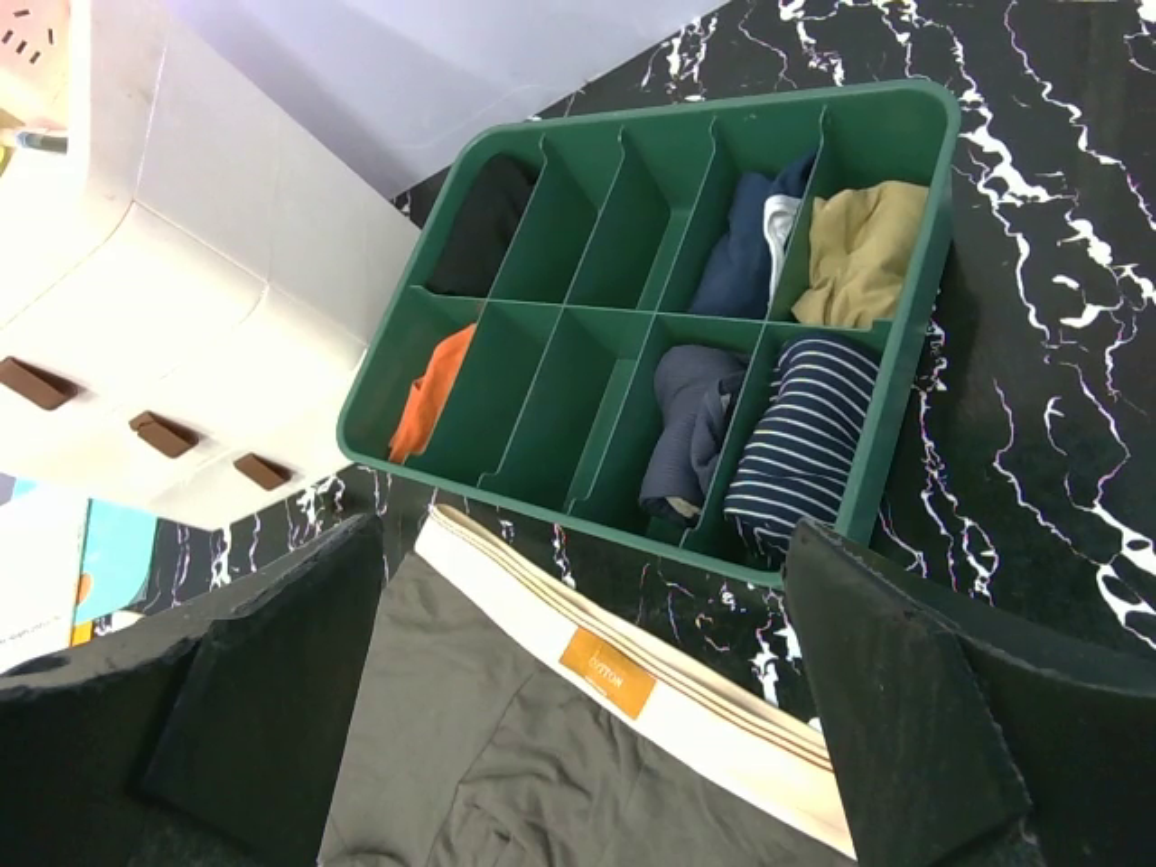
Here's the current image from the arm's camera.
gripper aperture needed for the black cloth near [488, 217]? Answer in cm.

4.2

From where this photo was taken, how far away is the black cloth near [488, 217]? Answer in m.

0.455

